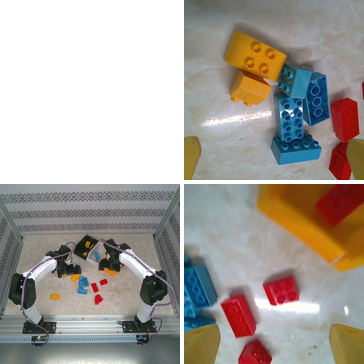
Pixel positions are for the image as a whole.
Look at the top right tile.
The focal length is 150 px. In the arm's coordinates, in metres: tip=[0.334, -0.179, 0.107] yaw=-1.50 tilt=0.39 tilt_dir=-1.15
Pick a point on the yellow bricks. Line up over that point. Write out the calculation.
Yellow bricks: pixel (255, 56)
Where the gripper would land: (249, 103)
Gap right in the picture ~ 0.008 m
Gap up in the picture ~ 0.049 m
Picture right, in the arm's axes = (cos(yaw), sin(yaw)) = (cos(-1.50), sin(-1.50)) = (0.071, -0.997)
Picture up, in the arm's axes = (-sin(yaw), cos(yaw)) = (0.997, 0.071)
Move = gap right * picture right + gap up * picture up = 0.008 * (0.071, -0.997) + 0.049 * (0.997, 0.071) = (0.049, -0.004) m
Target = tip + move = (0.334, -0.179) + (0.049, -0.004) = (0.383, -0.183) m
Distance to move = sqrt(0.049**2 + (-0.004)**2) = 0.049 m
Already lined up (within 0.02 m)? 0.049 >= 0.02, so no
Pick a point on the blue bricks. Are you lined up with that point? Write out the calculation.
Blue bricks: pixel (295, 123)
Where the gripper would land: (249, 103)
Gap right in the picture ~ 0.058 m
Gap up in the picture ~ -0.036 m
Picture right, in the arm's axes = (cos(yaw), sin(yaw)) = (cos(-1.50), sin(-1.50)) = (0.071, -0.997)
Picture up, in the arm's axes = (-sin(yaw), cos(yaw)) = (0.997, 0.071)
Move = gap right * picture right + gap up * picture up = 0.058 * (0.071, -0.997) + (-0.036) * (0.997, 0.071) = (-0.032, -0.060) m
Target = tip + move = (0.334, -0.179) + (-0.032, -0.060) = (0.302, -0.239) m
Distance to move = sqrt((-0.032)**2 + (-0.060)**2) = 0.068 m
Lined up (within 0.02 m)? 0.068 >= 0.02, so no
